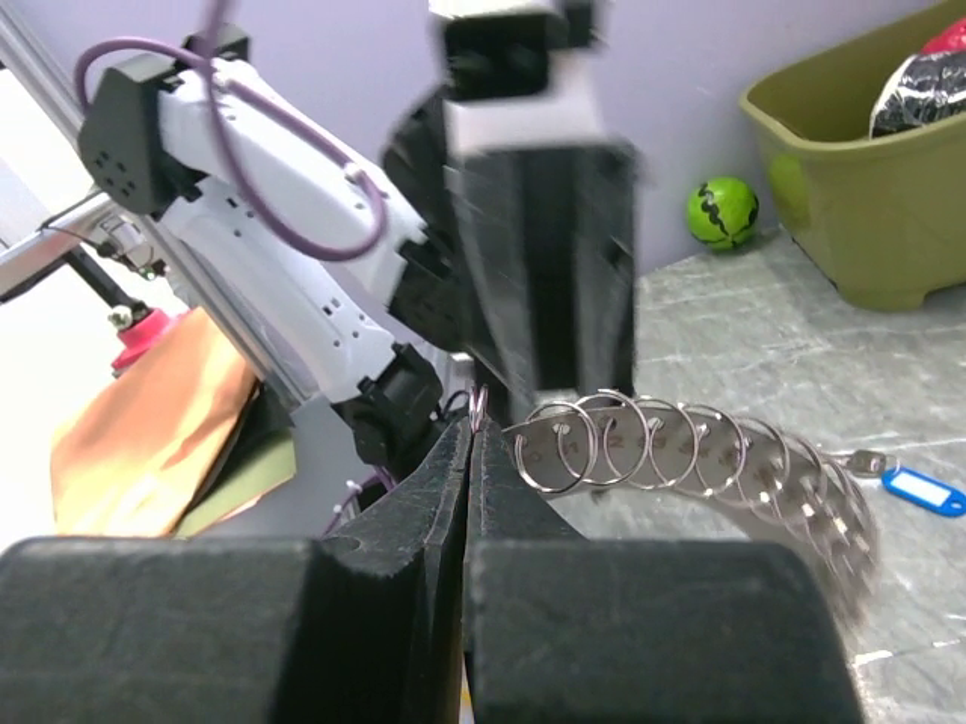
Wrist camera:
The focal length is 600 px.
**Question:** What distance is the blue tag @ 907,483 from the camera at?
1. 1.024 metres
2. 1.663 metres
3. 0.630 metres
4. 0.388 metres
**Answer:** 4. 0.388 metres

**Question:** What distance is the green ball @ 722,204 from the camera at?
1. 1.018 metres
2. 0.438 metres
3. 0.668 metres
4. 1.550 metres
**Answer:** 3. 0.668 metres

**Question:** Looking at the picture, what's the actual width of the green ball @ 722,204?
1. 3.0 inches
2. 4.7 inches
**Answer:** 1. 3.0 inches

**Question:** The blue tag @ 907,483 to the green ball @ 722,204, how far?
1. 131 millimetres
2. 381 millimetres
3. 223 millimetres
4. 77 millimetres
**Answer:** 2. 381 millimetres

